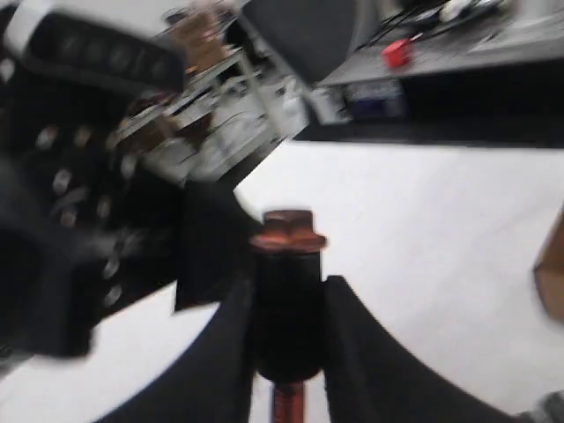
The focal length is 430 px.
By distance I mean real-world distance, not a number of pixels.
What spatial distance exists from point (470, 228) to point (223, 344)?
43.1 centimetres

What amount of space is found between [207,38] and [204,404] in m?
2.527

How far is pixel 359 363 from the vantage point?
84mm

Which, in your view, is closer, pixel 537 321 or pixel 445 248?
pixel 537 321

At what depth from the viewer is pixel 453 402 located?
0.228 ft

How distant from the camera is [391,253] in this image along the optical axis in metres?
0.482

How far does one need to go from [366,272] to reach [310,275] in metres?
0.379

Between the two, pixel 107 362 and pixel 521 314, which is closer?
pixel 521 314

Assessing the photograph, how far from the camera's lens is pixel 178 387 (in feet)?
0.252

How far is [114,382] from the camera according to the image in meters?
0.491

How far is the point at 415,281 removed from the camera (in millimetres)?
435

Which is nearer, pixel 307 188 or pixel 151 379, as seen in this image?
pixel 151 379

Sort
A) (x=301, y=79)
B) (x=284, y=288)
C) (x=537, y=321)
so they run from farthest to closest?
(x=301, y=79) > (x=537, y=321) > (x=284, y=288)

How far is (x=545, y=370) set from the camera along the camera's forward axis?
0.313 metres

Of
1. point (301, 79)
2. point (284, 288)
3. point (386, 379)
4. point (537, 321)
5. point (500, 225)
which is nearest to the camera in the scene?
point (386, 379)

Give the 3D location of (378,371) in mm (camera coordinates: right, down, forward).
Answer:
(17, 33, 80)

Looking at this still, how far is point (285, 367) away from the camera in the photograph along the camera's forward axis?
108mm

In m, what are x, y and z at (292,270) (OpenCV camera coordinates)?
(0.002, 0.019, 0.108)

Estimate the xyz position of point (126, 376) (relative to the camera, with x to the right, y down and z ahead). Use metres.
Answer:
(-0.179, 0.207, 0.490)

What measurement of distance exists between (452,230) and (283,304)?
0.410m

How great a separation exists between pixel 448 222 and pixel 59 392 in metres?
0.497

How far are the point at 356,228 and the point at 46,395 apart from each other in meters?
0.427

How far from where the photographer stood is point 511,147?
1.811ft
